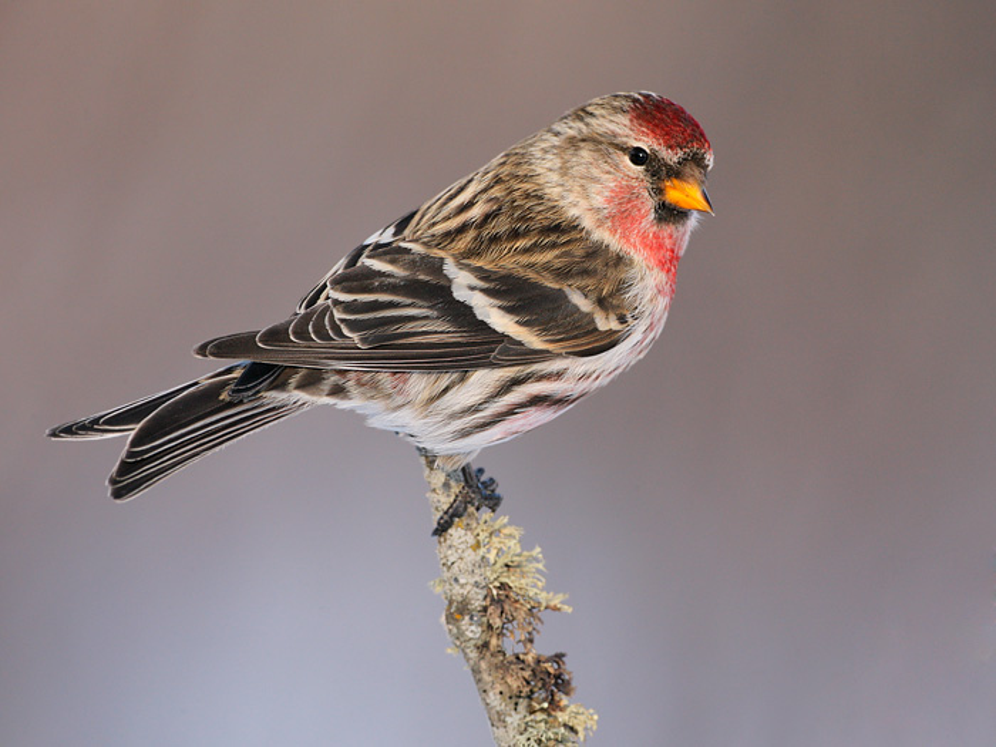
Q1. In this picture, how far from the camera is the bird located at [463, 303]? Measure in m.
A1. ~0.236 m

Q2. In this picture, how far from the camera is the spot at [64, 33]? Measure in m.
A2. ~0.298 m

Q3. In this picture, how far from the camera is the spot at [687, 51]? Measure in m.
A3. ~0.309 m

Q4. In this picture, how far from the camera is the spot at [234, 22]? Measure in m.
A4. ~0.307 m

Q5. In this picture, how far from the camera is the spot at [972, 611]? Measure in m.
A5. ~0.306 m

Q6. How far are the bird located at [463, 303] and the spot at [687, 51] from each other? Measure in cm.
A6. ~10.4 cm

